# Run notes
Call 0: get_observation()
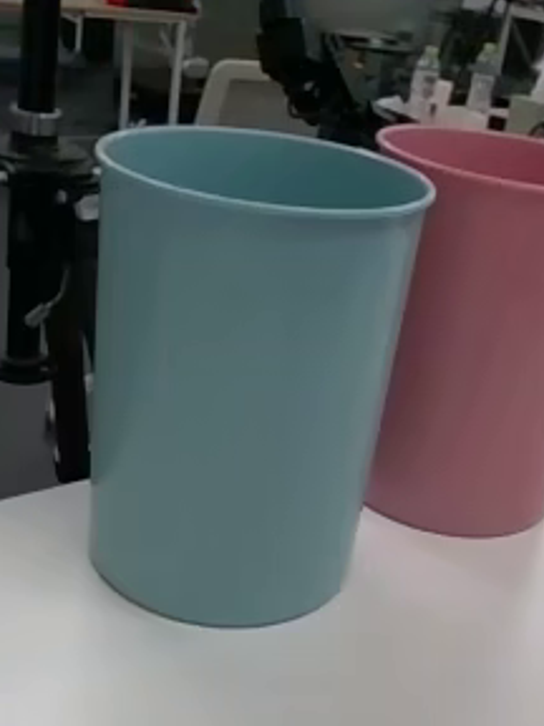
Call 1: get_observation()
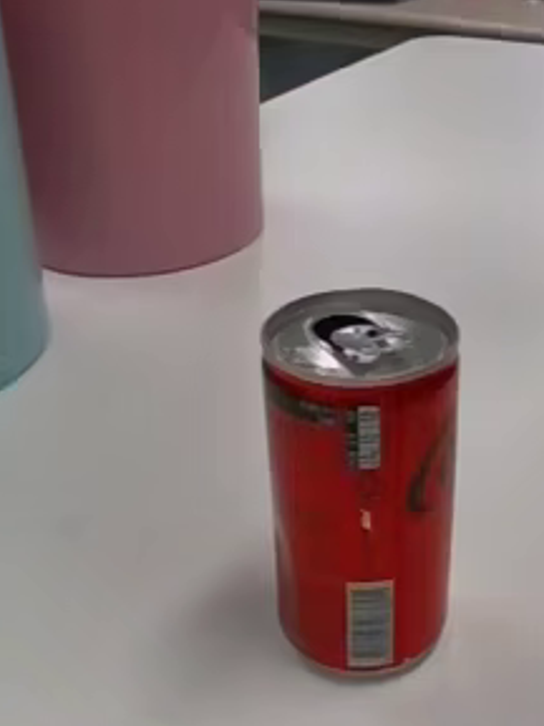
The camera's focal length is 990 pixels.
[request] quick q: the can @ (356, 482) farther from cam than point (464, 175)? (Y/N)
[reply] N
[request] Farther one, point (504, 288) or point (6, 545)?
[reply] point (504, 288)
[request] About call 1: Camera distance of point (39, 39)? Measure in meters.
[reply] 0.489
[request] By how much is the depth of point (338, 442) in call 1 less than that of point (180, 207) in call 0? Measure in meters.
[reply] 0.168
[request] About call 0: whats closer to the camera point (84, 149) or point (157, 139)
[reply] point (157, 139)
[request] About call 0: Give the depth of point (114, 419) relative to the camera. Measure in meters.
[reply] 0.478
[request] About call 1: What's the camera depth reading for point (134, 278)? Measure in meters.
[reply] 0.552
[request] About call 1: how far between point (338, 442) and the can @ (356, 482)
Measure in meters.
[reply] 0.013
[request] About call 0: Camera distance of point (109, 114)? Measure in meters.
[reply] 5.894
